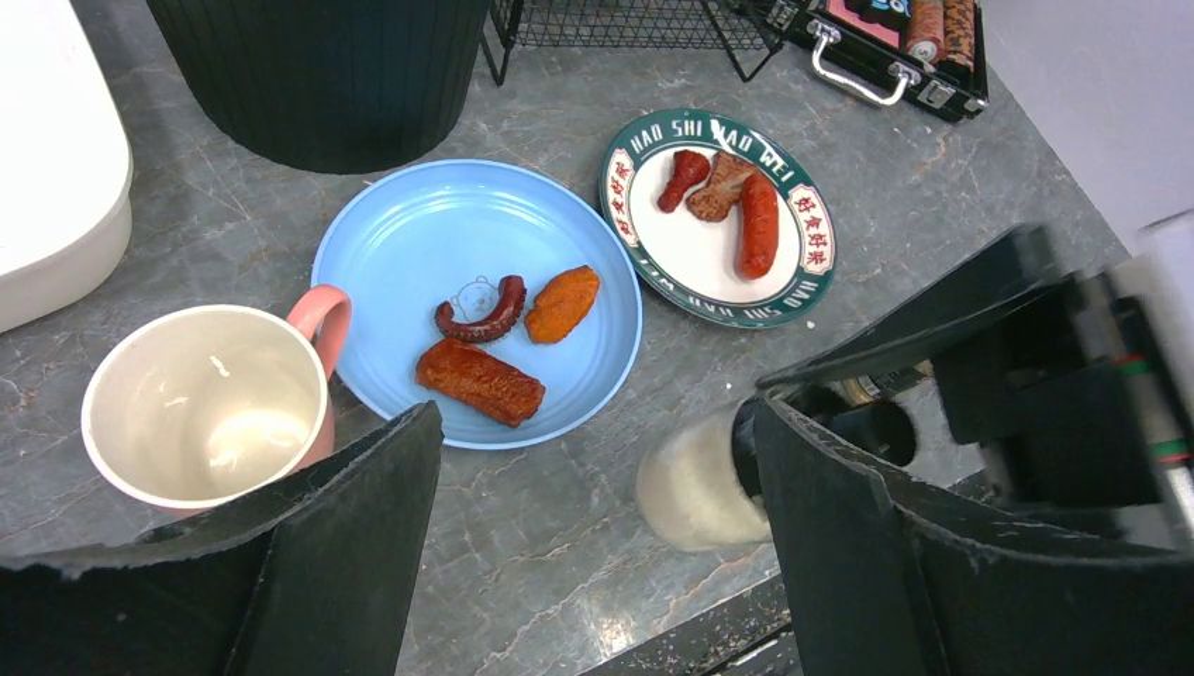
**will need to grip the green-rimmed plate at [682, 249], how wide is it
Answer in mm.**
approximately 198 mm

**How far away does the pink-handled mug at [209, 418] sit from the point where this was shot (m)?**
approximately 0.292 m

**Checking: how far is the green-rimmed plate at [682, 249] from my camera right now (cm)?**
approximately 46.1 cm

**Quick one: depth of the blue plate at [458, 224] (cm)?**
approximately 40.7 cm

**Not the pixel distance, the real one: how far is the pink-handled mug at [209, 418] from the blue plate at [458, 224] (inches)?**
approximately 7.4 in

